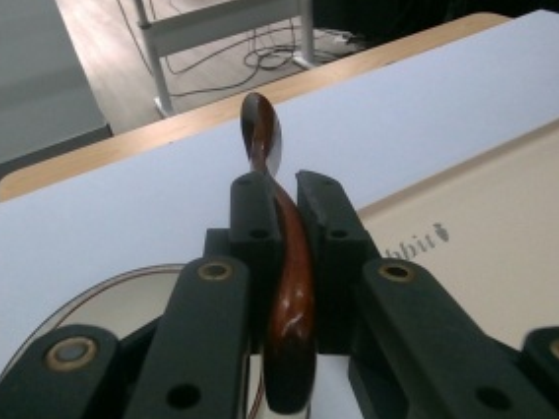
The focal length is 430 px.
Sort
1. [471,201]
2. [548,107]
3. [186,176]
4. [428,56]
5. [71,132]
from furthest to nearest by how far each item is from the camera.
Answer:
[71,132] → [428,56] → [548,107] → [186,176] → [471,201]

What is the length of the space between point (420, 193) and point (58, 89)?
1620 mm

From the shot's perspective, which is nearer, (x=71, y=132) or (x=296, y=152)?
(x=296, y=152)

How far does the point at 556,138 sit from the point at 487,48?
228mm

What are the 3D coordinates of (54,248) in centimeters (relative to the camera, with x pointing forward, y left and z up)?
(35.8, 19.7, -3.4)

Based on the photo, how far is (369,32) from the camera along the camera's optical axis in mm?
2088

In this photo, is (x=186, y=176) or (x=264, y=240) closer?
(x=264, y=240)

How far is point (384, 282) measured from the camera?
75mm

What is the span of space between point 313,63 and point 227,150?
1.899 m

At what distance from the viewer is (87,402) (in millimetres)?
51

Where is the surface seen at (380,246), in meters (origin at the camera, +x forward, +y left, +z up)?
(0.329, -0.076, -0.029)

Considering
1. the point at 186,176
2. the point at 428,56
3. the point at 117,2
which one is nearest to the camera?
the point at 186,176

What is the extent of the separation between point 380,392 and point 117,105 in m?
2.232

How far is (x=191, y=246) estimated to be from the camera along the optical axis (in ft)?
1.139

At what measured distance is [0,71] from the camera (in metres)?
1.450

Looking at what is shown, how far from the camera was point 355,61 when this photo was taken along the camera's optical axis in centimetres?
63.9

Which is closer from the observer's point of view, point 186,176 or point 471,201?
point 471,201

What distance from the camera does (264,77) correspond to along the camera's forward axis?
219.1 centimetres

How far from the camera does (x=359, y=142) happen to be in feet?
1.453

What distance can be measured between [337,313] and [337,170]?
1.090ft

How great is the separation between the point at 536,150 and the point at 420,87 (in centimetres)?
16.3

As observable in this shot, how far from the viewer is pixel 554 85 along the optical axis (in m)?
0.493

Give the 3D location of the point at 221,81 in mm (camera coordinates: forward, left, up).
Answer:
(2196, 303, 660)
